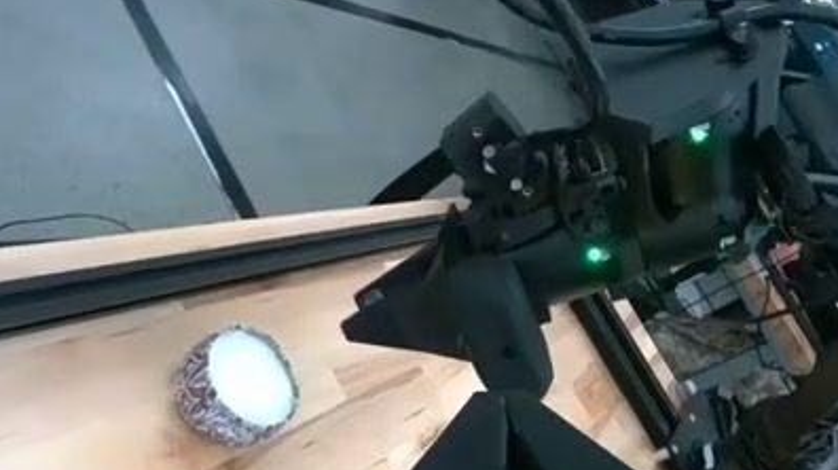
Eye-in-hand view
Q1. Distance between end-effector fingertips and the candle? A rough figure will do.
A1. about 272mm

